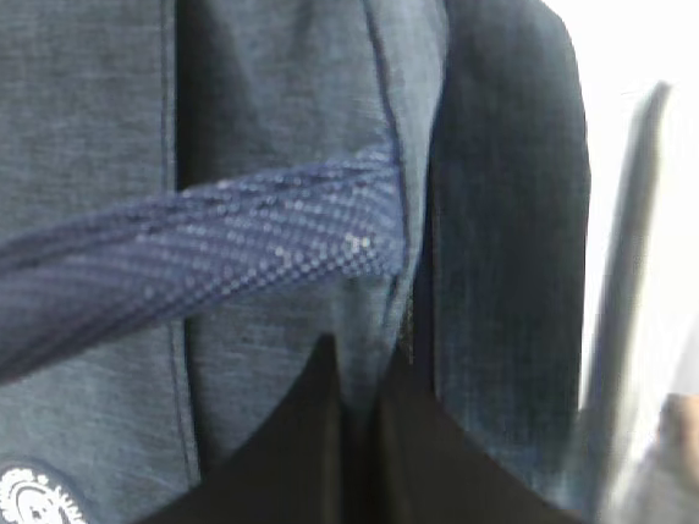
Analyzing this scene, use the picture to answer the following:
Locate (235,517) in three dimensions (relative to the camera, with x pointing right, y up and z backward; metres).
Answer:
(-0.012, -0.026, -0.062)

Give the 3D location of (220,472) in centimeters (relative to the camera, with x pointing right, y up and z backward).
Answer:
(-1.5, -2.5, -7.4)

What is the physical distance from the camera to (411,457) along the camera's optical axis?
78 millimetres

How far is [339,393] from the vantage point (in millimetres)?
98

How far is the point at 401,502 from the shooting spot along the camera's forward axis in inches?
2.71

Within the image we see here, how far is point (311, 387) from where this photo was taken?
9.7cm

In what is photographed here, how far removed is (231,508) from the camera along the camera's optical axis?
0.064 metres

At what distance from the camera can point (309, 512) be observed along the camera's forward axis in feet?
0.209

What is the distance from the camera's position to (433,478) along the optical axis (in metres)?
0.073

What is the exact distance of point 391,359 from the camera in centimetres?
10.7
